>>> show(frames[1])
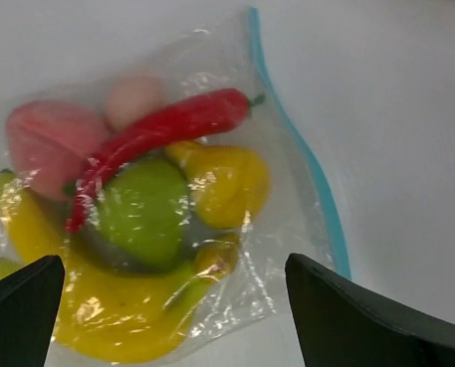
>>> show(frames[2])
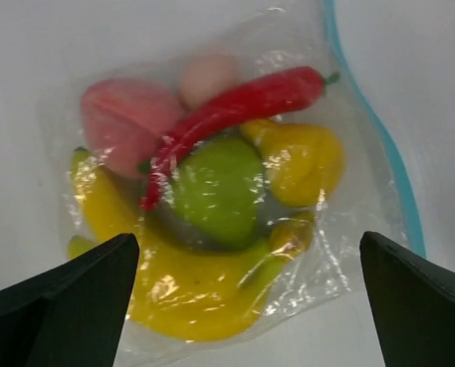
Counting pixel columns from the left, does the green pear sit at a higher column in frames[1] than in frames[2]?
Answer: No
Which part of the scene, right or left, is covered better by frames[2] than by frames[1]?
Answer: Left
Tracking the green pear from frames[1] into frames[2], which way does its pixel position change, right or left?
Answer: Right
